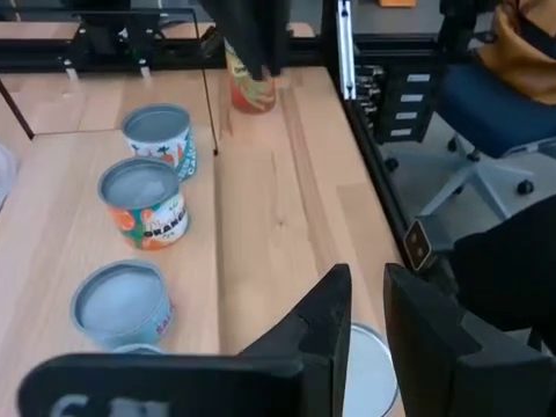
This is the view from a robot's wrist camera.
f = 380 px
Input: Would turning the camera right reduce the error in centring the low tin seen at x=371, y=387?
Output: Yes.
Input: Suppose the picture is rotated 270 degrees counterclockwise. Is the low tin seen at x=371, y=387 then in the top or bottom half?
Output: Bottom.
